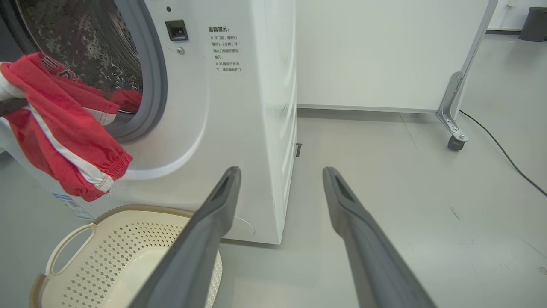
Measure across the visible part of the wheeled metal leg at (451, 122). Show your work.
True size ≈ 25.5 cm
Endpoints: (448, 83), (454, 150)
Size in the image = √((454 - 448)² + (150 - 83)²) = 67 px
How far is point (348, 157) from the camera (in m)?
0.768
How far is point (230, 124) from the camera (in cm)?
28.7
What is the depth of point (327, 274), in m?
0.466
